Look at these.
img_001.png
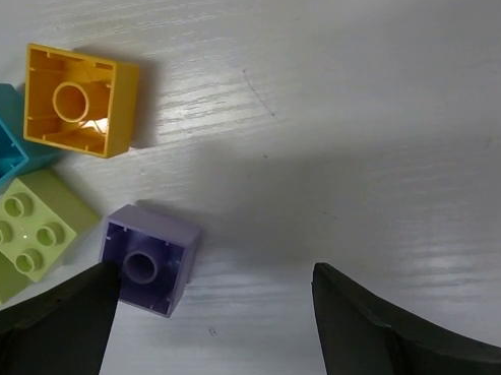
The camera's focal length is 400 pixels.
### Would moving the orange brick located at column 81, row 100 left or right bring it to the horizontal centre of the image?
Right.

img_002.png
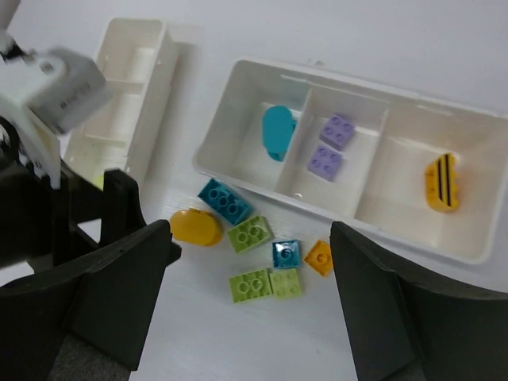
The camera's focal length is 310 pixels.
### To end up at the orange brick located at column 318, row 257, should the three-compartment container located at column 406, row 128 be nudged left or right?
Left.

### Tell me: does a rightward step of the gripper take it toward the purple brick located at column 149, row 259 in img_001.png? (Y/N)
N.

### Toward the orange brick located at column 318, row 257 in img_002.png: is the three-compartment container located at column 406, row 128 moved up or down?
Down.

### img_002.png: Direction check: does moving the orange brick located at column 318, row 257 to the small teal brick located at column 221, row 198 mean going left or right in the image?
Left.

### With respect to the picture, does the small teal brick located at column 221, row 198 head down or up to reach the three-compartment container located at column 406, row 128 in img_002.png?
Up.

